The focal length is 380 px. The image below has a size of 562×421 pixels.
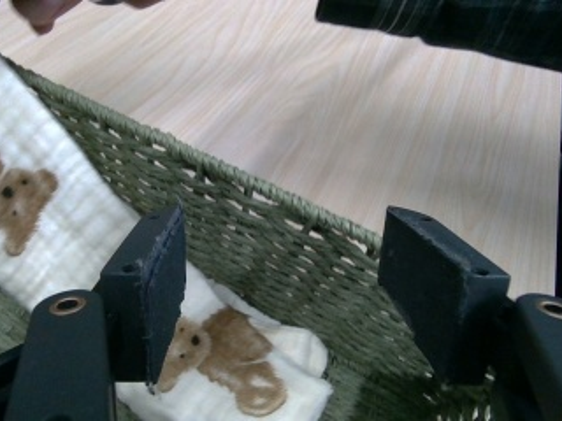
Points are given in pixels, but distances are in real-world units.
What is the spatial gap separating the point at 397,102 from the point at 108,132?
0.311 metres

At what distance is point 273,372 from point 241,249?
0.224 feet

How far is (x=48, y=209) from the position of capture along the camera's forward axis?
0.517ft

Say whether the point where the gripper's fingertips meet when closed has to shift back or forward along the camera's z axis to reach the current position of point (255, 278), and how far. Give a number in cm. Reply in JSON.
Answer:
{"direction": "forward", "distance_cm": 9.6}

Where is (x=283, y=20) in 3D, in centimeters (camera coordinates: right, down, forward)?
(0.2, -22.9, 45.9)

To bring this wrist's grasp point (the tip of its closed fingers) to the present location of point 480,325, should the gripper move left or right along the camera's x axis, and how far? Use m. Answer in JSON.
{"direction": "right", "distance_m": 0.037}

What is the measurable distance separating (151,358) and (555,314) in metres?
0.072

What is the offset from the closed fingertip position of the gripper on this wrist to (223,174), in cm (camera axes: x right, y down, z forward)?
(-2.4, -2.2, 4.2)

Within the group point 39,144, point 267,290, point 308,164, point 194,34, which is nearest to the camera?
point 39,144

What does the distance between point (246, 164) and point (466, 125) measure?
0.232m

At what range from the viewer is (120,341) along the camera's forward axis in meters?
0.068

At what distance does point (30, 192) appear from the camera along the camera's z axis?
0.153 meters

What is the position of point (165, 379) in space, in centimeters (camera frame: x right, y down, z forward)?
(-6.0, 8.8, 19.3)

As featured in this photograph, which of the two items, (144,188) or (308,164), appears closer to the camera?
(144,188)

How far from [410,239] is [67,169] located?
0.144 m

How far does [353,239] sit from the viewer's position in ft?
0.497

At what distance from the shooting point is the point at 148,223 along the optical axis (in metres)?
0.088

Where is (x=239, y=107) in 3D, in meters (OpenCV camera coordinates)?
(-0.039, -0.097, 0.357)

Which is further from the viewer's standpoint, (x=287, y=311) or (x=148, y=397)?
(x=287, y=311)

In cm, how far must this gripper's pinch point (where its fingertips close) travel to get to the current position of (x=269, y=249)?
7.0

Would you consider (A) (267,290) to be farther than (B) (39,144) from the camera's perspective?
Yes

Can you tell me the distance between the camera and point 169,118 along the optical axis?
333mm

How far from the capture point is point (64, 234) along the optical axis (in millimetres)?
161

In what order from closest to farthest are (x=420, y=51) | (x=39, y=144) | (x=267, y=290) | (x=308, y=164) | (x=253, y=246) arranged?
(x=39, y=144) → (x=253, y=246) → (x=267, y=290) → (x=308, y=164) → (x=420, y=51)

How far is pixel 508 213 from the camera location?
1.107ft

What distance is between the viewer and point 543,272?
1.013 feet

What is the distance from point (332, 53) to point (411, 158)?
16.3 cm
